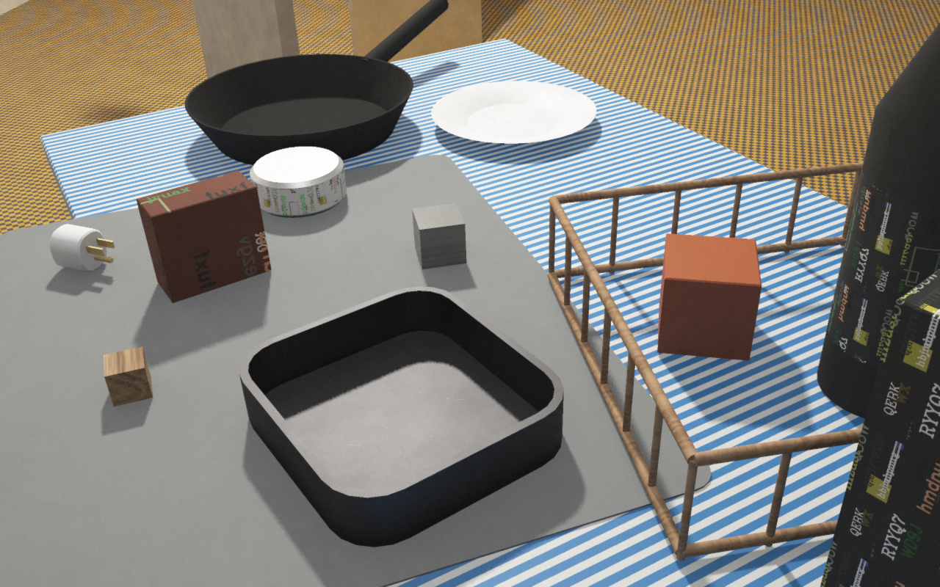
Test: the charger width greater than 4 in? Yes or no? No
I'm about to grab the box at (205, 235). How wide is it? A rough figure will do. 3 in
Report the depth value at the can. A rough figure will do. 32 in
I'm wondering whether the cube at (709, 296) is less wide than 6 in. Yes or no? Yes
